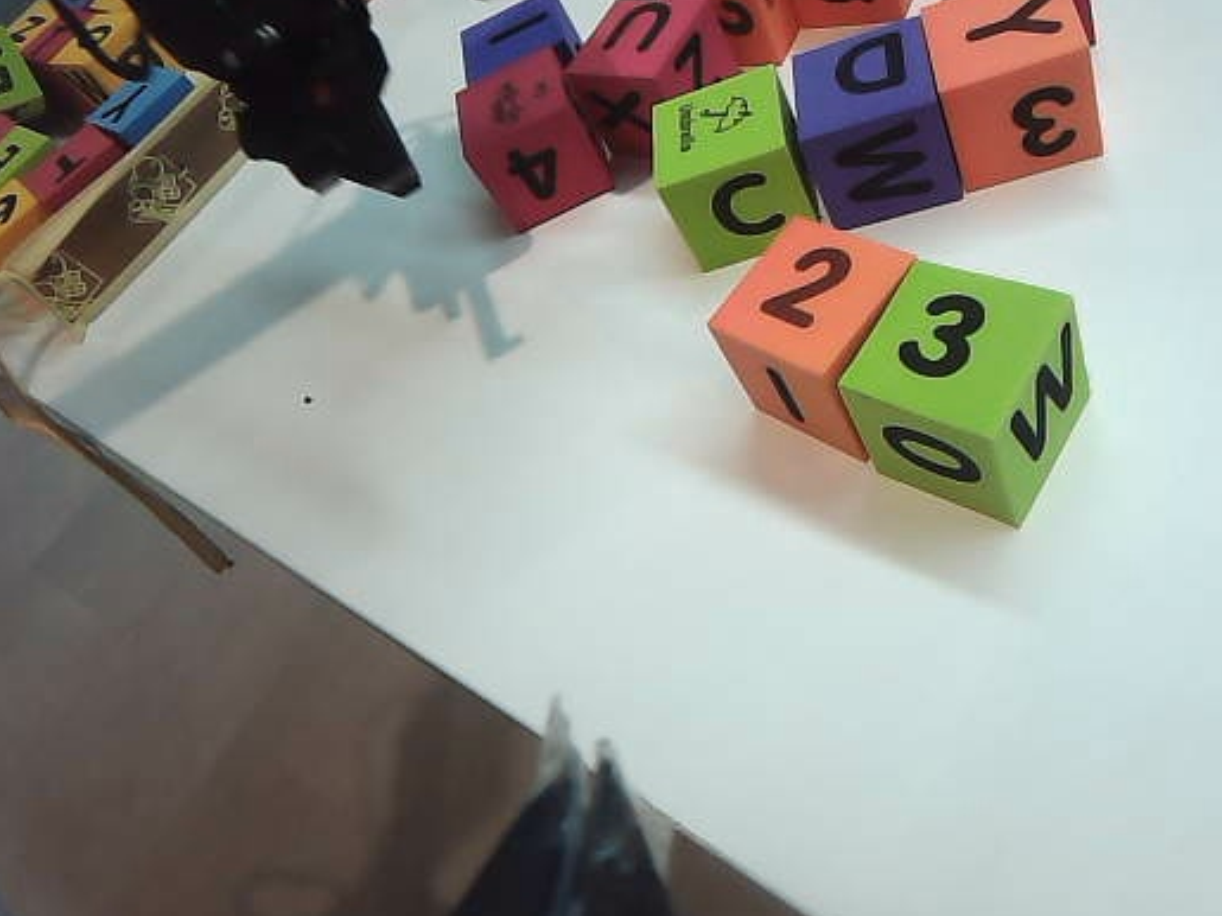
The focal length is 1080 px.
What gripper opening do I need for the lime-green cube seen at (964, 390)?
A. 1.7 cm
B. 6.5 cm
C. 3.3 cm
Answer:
B
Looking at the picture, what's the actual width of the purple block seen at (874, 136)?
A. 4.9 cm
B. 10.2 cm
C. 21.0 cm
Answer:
A
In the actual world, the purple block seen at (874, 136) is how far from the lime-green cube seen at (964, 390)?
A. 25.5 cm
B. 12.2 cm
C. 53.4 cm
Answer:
B
